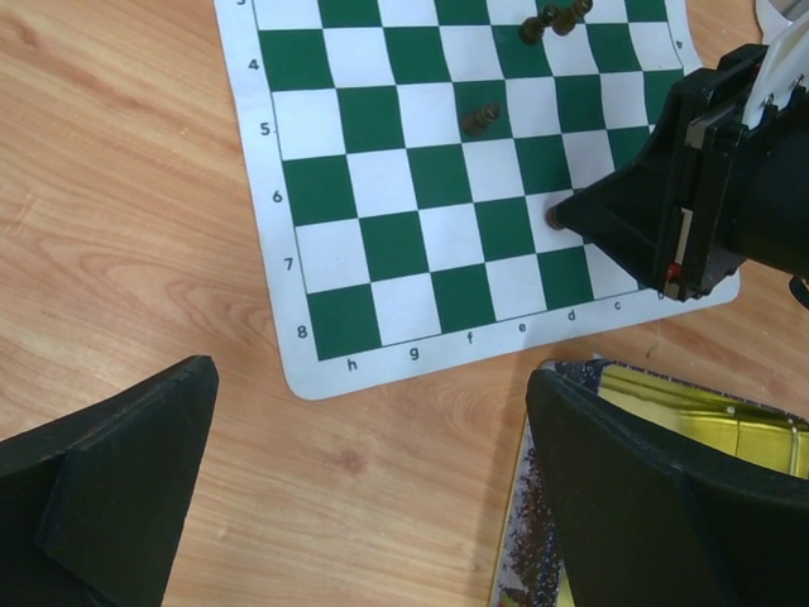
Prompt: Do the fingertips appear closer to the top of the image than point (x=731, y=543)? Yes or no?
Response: Yes.

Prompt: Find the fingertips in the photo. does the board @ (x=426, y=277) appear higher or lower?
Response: The board @ (x=426, y=277) is higher in the photo.

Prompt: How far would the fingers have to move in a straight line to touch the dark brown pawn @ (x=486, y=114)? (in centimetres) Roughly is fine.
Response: The fingertips are 22 cm from the dark brown pawn @ (x=486, y=114).

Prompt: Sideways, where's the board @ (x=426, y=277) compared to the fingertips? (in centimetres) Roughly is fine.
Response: Maybe 3 cm right.

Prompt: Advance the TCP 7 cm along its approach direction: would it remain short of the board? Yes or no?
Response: yes

